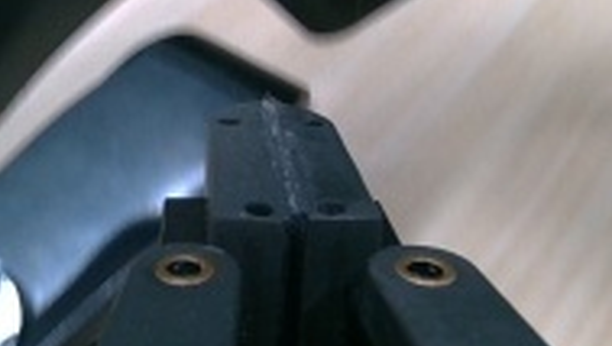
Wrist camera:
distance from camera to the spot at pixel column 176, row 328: 2.5 inches.
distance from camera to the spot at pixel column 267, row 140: 4.1 inches.
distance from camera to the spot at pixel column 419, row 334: 2.6 inches.
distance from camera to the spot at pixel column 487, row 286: 3.0 inches.
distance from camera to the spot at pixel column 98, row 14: 3.9 inches.
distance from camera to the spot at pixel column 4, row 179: 5.9 inches.
